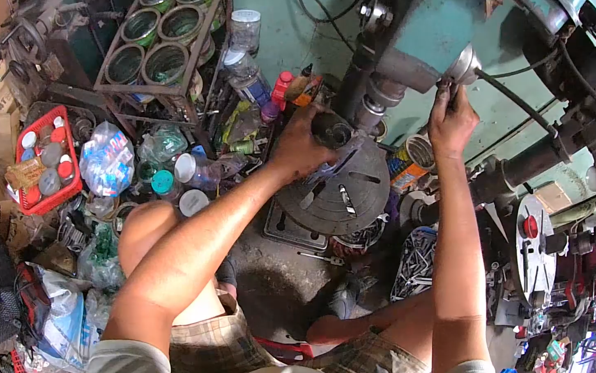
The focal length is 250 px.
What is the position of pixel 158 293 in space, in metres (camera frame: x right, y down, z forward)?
(-0.154, 0.118, 0.230)

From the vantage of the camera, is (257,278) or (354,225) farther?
(257,278)

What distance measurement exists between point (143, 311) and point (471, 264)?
43.9cm

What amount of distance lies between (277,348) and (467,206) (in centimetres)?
72.1

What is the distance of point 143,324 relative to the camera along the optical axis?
19.9 cm

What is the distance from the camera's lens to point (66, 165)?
1.656 feet

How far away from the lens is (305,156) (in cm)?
38.3

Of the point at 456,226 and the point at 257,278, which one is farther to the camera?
the point at 257,278

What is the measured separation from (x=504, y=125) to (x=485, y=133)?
0.094 m

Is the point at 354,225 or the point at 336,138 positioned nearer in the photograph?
the point at 336,138

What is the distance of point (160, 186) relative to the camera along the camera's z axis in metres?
0.640

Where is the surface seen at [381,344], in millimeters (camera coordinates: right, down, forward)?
(176, 322, 424)

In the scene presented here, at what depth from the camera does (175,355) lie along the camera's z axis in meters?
0.298

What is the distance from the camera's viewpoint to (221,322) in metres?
0.373

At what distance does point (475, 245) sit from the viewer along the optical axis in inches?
12.46

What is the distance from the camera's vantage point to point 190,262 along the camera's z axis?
0.268 metres

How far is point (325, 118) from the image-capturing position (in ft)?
1.451

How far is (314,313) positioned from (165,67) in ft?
2.933

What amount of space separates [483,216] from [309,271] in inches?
32.38

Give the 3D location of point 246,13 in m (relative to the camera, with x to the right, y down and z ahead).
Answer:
(-0.155, -0.551, 0.649)

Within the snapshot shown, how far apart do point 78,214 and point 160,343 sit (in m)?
0.725

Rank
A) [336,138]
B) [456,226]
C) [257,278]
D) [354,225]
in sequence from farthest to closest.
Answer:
1. [257,278]
2. [354,225]
3. [336,138]
4. [456,226]

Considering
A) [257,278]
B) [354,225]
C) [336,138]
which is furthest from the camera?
[257,278]
